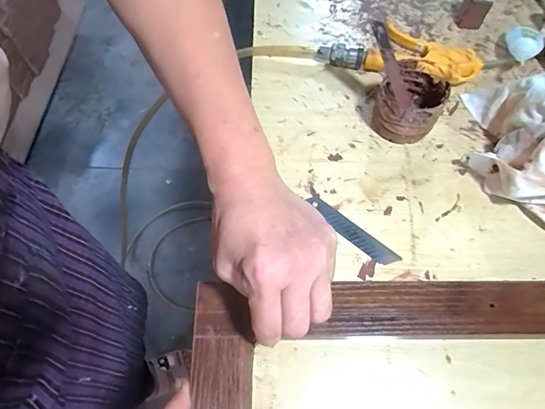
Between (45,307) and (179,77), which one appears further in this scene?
(45,307)

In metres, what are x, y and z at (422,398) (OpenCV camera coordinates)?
(0.113, 0.146, 0.296)

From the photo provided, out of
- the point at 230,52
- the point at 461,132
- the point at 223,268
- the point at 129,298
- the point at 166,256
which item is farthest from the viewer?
the point at 166,256

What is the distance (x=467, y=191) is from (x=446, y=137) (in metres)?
0.06

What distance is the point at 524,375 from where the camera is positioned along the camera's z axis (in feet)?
1.00

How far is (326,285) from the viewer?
0.27 metres

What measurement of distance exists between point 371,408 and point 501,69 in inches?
15.40

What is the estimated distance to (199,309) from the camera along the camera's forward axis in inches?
12.20

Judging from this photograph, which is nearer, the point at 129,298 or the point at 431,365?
the point at 431,365

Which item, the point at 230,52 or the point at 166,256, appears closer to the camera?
the point at 230,52

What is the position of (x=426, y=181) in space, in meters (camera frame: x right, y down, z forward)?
(0.149, -0.022, 0.395)

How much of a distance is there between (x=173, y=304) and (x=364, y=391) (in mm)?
1000

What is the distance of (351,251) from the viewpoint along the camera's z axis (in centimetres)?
35.7

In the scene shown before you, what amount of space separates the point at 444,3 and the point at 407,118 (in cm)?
23.4

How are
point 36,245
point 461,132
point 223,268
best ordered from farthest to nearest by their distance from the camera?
point 461,132
point 36,245
point 223,268

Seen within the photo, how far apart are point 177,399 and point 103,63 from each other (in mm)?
1875

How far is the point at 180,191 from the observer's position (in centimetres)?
142.8

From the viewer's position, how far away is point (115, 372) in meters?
0.57

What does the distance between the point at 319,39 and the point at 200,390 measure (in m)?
0.40

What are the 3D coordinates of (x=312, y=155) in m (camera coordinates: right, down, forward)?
(0.039, -0.049, 0.406)

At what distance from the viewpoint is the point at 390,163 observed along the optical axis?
0.40 m

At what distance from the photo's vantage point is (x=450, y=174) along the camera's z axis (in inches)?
15.75

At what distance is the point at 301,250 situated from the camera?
256 millimetres
